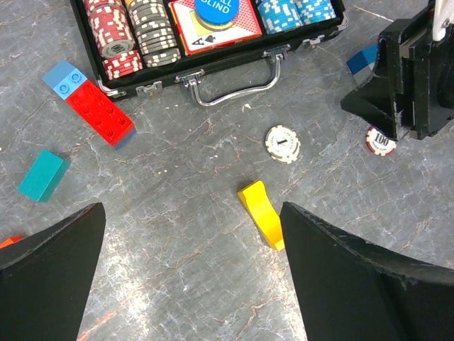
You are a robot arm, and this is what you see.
Q1. gripper has to go right for the teal block at pixel (42, 179)?
A1. no

Q2. Along the gripper's pointing direction, would the teal block at pixel (42, 179) lie beyond a 6 centimeters advance?
A2. yes

Q3. Along the gripper's pointing direction, how far is the fingertip plane from the yellow curved block at pixel (252, 195)? Round it.
A3. ~11 centimeters

